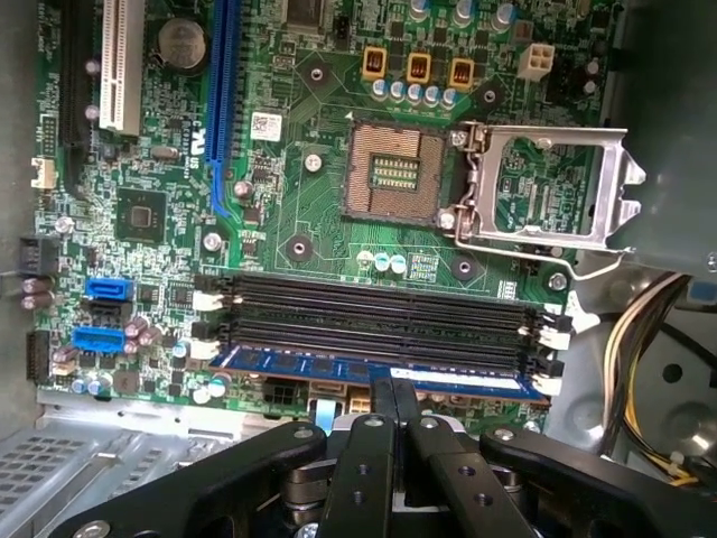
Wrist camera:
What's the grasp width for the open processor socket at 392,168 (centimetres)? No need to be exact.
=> 4 centimetres
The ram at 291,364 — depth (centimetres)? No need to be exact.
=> 19 centimetres
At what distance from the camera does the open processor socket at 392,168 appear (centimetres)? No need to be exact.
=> 19 centimetres
